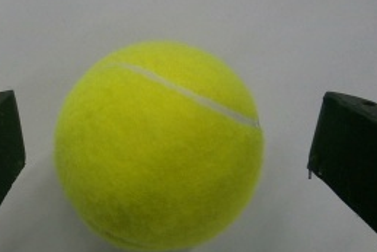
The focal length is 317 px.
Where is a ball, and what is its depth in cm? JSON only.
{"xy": [159, 146], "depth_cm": 7.2}
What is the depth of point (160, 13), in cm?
14.8
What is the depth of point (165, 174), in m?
0.07
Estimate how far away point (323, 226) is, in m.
0.14
